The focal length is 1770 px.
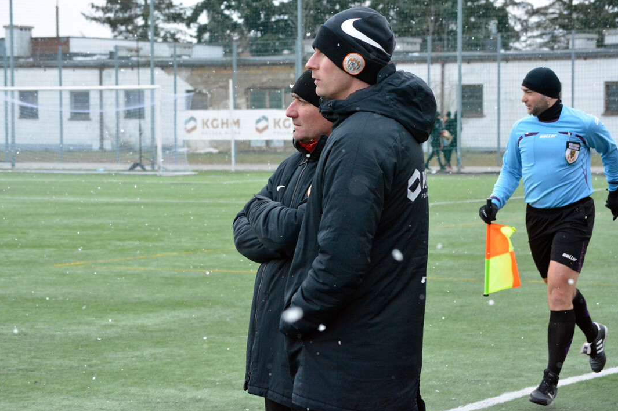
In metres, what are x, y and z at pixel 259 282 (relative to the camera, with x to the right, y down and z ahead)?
(-0.18, 0.28, 6.34)

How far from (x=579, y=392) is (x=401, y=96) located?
17.5 feet

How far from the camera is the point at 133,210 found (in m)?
32.6

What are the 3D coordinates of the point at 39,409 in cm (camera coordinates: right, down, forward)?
(-144, 109, 947)

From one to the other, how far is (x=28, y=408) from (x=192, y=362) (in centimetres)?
209

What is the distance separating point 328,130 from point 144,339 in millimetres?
6711

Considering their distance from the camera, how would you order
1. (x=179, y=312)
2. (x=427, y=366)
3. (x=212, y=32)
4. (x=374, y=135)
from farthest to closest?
1. (x=212, y=32)
2. (x=179, y=312)
3. (x=427, y=366)
4. (x=374, y=135)

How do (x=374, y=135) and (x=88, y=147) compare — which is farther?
(x=88, y=147)

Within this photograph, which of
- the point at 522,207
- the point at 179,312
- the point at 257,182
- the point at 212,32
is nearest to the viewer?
the point at 179,312

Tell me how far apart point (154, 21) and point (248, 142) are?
5.41 m

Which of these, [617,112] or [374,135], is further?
[617,112]

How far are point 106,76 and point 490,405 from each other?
6031cm

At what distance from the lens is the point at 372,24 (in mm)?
5486

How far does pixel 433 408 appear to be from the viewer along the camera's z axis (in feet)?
31.4

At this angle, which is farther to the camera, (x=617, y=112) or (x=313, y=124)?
(x=617, y=112)

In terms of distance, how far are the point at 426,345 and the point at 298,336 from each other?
7262 millimetres

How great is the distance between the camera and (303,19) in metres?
60.8

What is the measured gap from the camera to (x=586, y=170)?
11.3 m

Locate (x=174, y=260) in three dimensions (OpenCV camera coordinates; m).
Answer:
(-1.55, 0.64, 20.52)

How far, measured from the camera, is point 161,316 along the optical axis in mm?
14337

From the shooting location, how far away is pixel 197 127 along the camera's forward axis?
59494 millimetres

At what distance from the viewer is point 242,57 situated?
212 feet

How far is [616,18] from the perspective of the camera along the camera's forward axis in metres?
66.1
